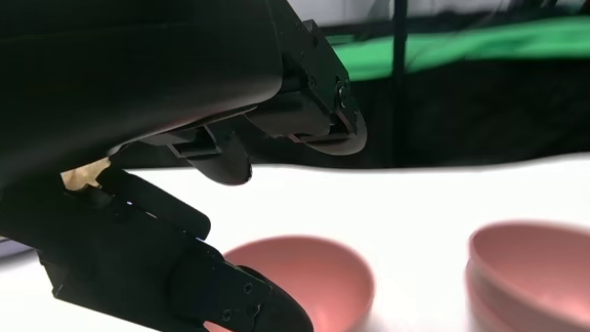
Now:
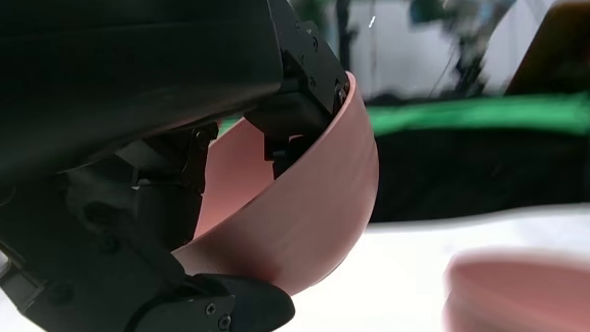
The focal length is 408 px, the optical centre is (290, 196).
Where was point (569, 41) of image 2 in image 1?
out of view
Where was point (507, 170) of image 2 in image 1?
[567, 103]
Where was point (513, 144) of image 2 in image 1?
[577, 76]
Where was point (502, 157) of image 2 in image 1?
[563, 89]
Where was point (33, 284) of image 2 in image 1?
on the gripper
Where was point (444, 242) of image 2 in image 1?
[484, 188]
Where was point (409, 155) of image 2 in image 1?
[463, 86]
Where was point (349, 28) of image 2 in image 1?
out of view
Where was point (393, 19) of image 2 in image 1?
out of view
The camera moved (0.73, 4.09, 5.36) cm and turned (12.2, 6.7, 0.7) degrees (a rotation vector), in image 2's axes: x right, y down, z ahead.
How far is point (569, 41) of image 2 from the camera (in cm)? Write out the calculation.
Same point in image 1: out of view, so can't triangulate
Depth by eye ~ 94.3 cm
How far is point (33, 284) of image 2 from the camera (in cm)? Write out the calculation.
Same point in image 1: it moves with the camera, so can't triangulate
Depth by eye ~ 7.6 cm
